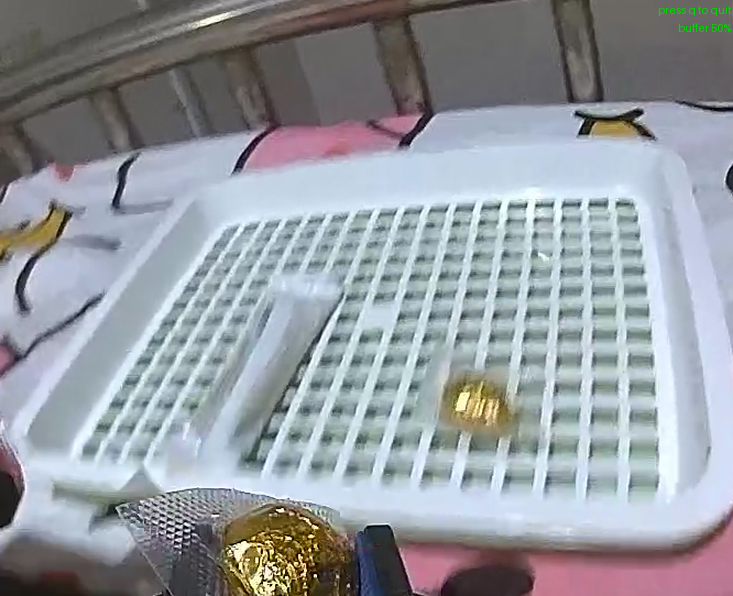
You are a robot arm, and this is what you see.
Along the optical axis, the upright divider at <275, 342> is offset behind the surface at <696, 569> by 12 centimetres.
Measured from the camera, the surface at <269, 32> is 50 centimetres away.
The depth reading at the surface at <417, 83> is 52 centimetres.
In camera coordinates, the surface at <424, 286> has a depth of 34 centimetres.
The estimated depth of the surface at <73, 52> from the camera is 55 centimetres.
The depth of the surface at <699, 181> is 37 centimetres.
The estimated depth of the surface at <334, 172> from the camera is 42 centimetres.
